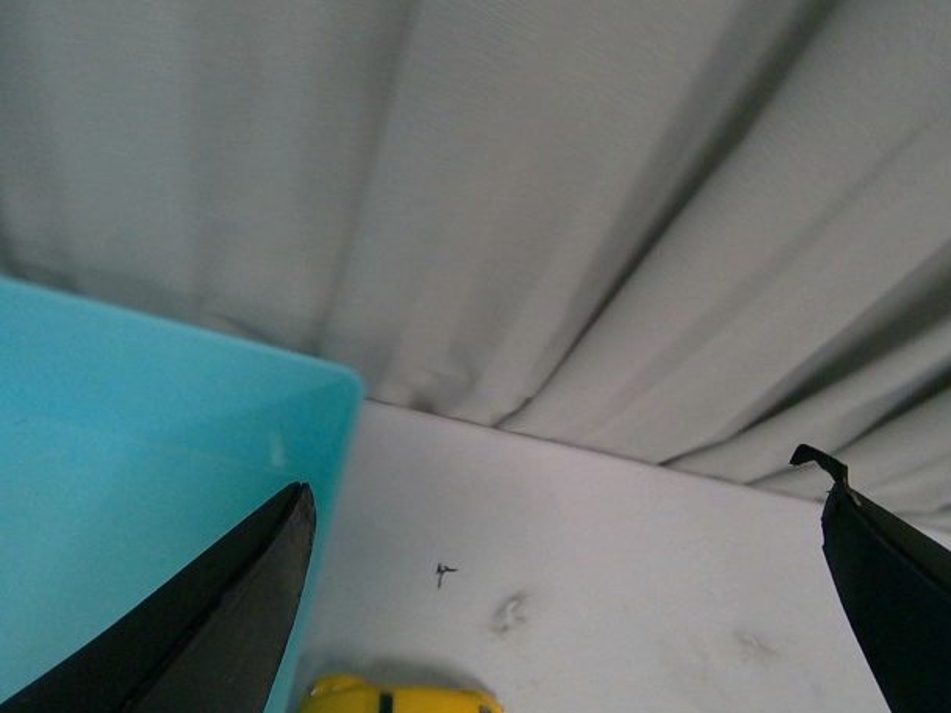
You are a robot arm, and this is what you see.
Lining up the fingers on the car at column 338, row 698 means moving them 8.3 centimeters left and 21.1 centimeters down.
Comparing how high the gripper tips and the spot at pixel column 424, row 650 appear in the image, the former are higher.
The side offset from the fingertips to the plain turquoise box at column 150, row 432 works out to 20.7 centimeters left.
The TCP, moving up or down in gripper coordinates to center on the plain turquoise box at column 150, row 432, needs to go 14.4 centimeters down.
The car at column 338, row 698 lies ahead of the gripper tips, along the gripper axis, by 9.2 centimeters.
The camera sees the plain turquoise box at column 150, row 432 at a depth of 35.2 centimeters.
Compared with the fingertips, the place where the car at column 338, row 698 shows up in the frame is lower.
